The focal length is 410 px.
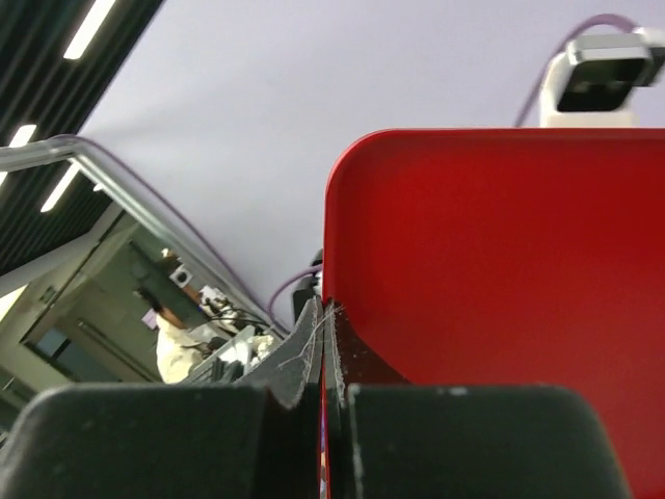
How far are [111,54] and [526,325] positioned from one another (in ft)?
11.466

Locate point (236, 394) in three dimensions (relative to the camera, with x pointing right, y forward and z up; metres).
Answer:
(-0.008, 0.034, -0.012)

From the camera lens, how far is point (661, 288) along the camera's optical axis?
16.6 centimetres

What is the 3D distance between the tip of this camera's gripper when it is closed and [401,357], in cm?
3.7

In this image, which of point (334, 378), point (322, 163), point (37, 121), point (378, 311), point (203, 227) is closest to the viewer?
point (334, 378)

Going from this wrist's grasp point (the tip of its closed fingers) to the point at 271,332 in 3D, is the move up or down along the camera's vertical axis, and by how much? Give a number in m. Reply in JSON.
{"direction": "down", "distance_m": 0.160}

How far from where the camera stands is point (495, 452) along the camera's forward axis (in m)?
0.031

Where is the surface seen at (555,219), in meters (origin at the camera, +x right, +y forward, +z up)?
(0.092, 0.166, 0.013)

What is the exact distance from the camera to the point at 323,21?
69.9 centimetres

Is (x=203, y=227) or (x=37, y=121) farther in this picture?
(x=37, y=121)

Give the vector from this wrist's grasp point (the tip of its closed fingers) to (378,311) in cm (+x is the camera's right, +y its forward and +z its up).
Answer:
(2.1, 1.0, -0.3)

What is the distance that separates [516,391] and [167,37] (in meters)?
0.876

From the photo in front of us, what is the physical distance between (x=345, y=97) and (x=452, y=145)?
63.4 centimetres

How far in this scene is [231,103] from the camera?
774 millimetres

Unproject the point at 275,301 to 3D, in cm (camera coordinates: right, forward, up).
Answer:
(-12.3, 91.4, -11.5)

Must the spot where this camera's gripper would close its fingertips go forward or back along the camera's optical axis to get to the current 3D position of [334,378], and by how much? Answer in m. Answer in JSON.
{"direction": "back", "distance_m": 0.070}

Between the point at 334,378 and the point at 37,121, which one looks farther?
the point at 37,121

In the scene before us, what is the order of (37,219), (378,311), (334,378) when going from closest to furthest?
(334,378), (378,311), (37,219)

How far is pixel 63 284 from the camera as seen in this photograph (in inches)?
196.24

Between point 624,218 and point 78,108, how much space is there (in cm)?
362.7

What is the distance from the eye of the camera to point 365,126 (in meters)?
0.760

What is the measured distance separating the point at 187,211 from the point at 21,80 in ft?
7.590

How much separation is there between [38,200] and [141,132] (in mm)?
3698

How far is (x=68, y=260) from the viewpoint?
4.551 m

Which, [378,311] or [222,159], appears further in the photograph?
[222,159]

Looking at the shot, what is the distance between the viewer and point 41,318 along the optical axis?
5.012 meters

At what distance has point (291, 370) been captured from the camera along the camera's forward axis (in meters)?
0.082
